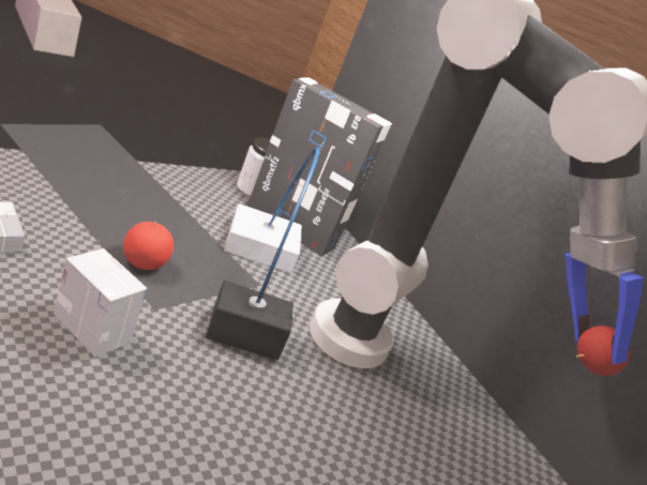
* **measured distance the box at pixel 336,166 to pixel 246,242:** 8.5 inches
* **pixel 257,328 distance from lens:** 36.5 inches
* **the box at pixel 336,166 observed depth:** 46.9 inches
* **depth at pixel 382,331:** 41.7 inches
